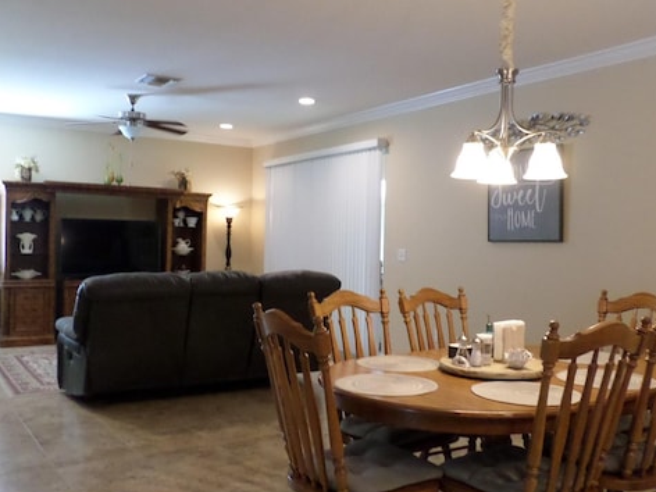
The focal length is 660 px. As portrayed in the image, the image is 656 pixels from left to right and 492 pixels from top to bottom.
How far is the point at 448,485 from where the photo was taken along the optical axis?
7.15 feet

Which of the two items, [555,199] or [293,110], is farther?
[293,110]

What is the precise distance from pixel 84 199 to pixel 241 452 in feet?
16.6

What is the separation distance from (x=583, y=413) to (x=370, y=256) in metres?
4.79

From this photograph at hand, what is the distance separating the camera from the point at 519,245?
16.9 ft

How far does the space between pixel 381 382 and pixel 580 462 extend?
26.9 inches

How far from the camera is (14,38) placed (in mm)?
4472

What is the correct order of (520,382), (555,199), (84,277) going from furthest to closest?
(84,277), (555,199), (520,382)

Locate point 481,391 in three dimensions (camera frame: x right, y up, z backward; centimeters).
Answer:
(52, -49, -222)

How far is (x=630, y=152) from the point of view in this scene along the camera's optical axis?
4.43 meters

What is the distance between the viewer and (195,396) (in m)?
4.86

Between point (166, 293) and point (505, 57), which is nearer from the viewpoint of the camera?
point (505, 57)

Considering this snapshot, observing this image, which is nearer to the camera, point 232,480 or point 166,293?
point 232,480

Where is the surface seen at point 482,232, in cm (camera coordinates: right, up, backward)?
(130, 11, -551)

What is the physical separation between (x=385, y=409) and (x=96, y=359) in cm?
286

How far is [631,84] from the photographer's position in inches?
174

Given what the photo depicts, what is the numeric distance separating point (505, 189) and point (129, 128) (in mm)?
3306

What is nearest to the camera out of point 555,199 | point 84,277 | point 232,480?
point 232,480

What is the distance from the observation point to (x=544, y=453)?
2535 millimetres

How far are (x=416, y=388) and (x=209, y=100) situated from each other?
15.7ft

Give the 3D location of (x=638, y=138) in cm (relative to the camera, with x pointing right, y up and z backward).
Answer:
(208, 72, -438)

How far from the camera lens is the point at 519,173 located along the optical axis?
202 inches

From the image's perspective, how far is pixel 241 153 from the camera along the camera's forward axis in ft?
29.3
